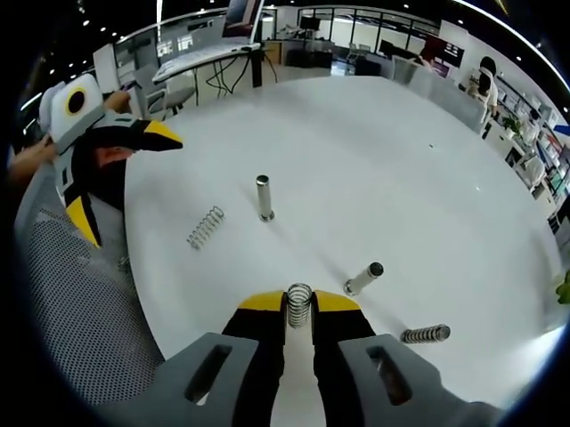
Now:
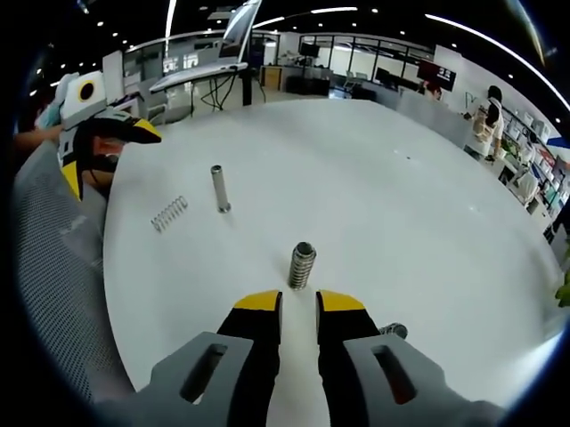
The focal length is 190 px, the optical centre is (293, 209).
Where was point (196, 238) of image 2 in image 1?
[243, 254]
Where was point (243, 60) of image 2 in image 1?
[255, 40]
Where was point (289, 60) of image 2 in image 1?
[288, 33]
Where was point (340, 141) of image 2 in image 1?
[366, 128]
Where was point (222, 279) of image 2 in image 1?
hidden
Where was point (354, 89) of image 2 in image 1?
[358, 61]
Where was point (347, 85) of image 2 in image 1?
[350, 57]
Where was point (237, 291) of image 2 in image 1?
hidden
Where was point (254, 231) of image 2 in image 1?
[303, 241]
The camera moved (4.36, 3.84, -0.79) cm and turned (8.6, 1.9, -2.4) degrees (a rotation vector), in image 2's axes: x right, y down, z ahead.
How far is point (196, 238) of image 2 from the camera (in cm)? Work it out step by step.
Same point in image 1: (243, 254)
Lens distortion: too large to triangulate
Estimated depth ≈ 17.9 cm
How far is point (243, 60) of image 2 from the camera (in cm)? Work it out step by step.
Same point in image 1: (255, 40)
Lens distortion: too large to triangulate
Estimated depth ≈ 36.7 cm
